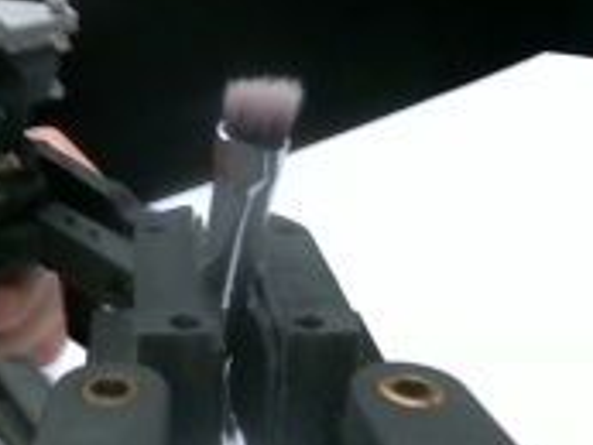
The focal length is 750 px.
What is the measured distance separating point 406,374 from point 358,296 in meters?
0.30

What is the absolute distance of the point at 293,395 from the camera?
80 millimetres

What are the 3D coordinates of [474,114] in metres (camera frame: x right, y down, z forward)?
(0.118, -0.074, 0.545)

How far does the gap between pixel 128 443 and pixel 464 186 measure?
1.340 feet

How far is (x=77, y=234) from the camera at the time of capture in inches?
8.55

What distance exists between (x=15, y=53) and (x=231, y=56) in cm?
94.9

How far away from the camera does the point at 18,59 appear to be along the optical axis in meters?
0.22

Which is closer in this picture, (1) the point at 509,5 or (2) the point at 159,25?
(2) the point at 159,25

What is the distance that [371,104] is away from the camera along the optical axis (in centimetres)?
127.7

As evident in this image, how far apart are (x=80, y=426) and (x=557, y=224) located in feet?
1.19

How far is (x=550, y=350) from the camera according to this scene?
31.6 cm

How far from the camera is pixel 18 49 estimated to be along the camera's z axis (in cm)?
21.5

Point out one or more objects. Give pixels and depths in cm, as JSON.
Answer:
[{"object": "grey bristle tuft", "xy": [262, 111], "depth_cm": 8.0}]

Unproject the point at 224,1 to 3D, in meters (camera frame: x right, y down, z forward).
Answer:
(-0.110, -0.330, 1.109)

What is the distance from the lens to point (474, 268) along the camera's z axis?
377 millimetres

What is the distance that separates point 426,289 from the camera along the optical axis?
0.37 m

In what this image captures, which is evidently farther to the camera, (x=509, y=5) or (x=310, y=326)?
(x=509, y=5)

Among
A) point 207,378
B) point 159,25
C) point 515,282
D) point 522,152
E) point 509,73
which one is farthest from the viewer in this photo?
point 159,25
